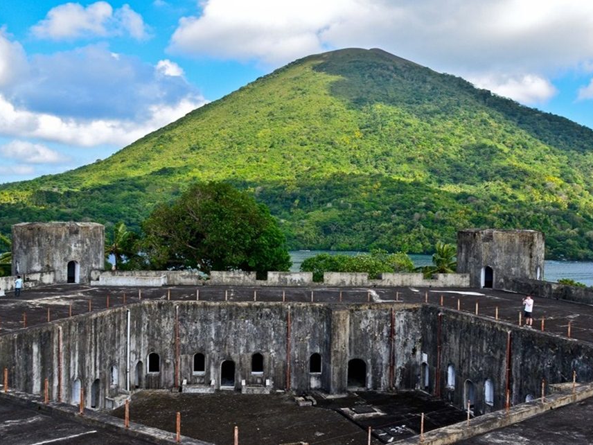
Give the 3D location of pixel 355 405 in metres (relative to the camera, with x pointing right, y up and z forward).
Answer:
(1.94, -6.07, 23.67)

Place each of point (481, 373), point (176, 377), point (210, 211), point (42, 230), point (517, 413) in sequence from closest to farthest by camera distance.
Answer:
point (517, 413) → point (481, 373) → point (176, 377) → point (42, 230) → point (210, 211)

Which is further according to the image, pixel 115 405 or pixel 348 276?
pixel 348 276

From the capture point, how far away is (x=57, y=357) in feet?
66.4

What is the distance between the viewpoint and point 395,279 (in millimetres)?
31846

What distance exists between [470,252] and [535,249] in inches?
110

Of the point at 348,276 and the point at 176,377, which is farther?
the point at 348,276

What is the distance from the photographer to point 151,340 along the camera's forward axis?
25882 mm

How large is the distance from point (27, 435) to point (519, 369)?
45.3ft

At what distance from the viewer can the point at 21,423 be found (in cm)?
1149

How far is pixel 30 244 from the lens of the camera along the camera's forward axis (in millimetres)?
31249

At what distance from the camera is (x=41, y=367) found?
19.5m

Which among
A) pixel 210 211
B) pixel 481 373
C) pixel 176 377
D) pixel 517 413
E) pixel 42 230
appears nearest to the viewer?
pixel 517 413

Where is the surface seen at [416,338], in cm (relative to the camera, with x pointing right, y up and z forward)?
(436, -421, 2586)

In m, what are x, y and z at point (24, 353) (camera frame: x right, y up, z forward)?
(-7.08, -3.42, 18.77)

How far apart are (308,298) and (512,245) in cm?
974

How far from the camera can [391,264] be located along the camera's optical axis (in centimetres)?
5506

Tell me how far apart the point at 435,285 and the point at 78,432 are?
22.8 meters

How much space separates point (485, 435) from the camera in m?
11.2

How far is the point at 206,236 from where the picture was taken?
124ft

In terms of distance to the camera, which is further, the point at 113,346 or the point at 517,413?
the point at 113,346

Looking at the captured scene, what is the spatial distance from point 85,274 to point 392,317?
46.8 ft

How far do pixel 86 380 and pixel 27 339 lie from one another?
11.6 feet
